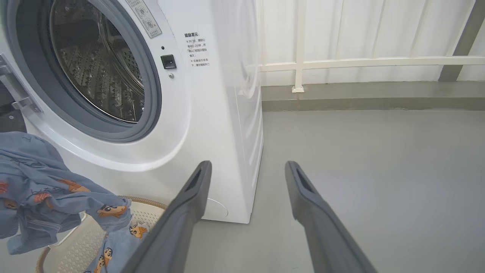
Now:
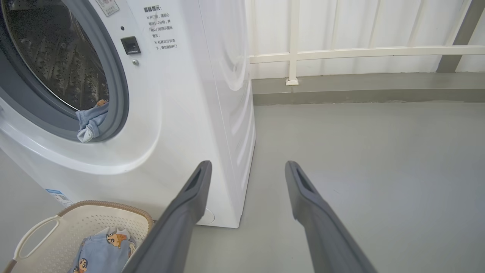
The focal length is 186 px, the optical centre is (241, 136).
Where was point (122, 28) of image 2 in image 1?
[162, 47]
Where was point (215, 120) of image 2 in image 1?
[235, 124]
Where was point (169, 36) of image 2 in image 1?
[203, 56]
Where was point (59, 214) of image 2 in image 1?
hidden
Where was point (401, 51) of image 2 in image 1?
[402, 61]
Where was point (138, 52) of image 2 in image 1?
[174, 67]
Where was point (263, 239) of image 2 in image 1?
[271, 234]
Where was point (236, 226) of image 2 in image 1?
[247, 222]
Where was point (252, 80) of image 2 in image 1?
[261, 88]
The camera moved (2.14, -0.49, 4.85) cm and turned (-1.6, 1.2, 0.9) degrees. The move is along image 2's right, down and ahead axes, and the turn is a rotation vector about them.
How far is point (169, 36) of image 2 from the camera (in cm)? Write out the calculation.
Same point in image 1: (203, 56)
Lens distortion: small
With the camera's turn undone = (203, 56) rotated by (1.6, -1.2, -0.9) degrees = (197, 50)
Shift in x = 197 − 169 = 28 px
Pixels from centre = 197 − 241 = -44 px
Depth = (focal length × move right − pixels from centre × move ahead) / shift = (186 × 2.14 − (-44) × 4.85) / 28 = (398.04 − (-213.4)) / 28 = 611.44 / 28 = 21.8 cm
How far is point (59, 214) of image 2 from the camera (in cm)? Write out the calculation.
Same point in image 1: hidden, so can't triangulate
Estimated depth ≈ 41.9 cm
